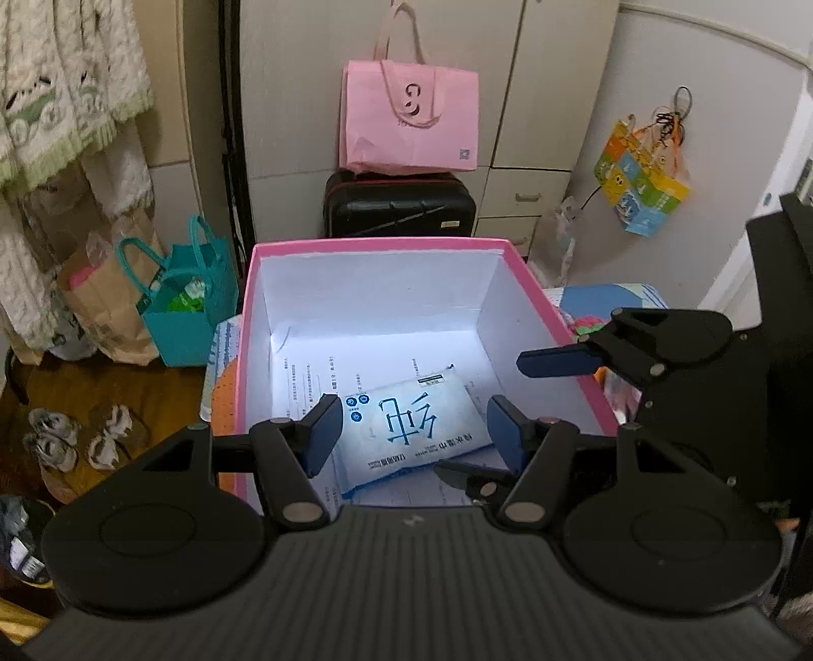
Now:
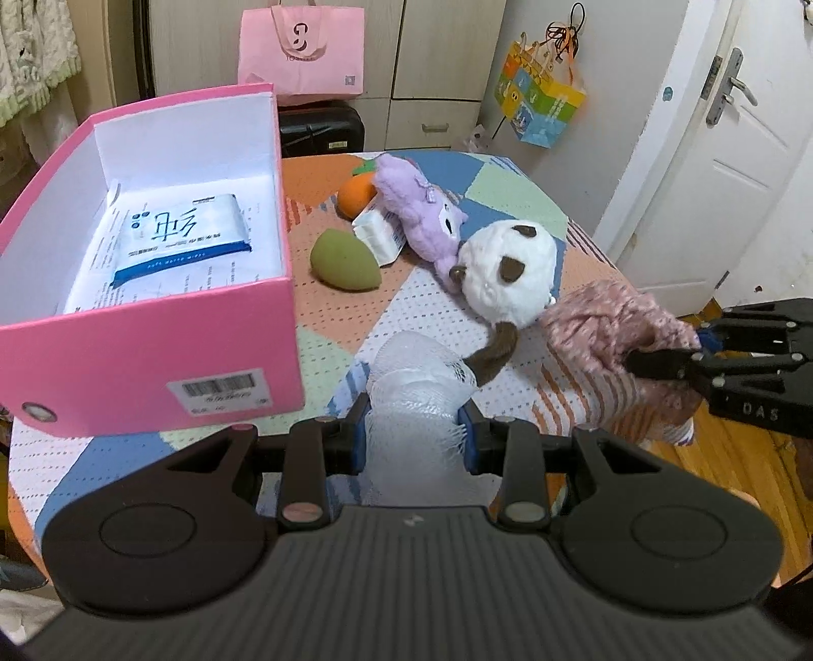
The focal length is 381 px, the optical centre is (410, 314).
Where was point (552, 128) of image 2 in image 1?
[654, 218]
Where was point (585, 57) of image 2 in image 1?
[689, 146]
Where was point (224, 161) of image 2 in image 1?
[430, 315]
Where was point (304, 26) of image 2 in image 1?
[416, 87]
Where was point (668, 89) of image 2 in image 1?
[768, 195]
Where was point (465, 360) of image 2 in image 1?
hidden
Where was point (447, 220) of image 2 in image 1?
hidden
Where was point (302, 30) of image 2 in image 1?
[414, 92]
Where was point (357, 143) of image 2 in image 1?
[469, 223]
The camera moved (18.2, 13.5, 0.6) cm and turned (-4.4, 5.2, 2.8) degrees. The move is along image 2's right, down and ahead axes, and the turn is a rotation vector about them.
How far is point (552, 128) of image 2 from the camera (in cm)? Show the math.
Match in image 1: (654, 218)
Lens distortion: too large to triangulate
Depth by eye ≈ 84.1 cm
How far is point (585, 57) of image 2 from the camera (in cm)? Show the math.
Match in image 1: (689, 146)
Lens distortion: too large to triangulate
Depth by eye ≈ 72.0 cm
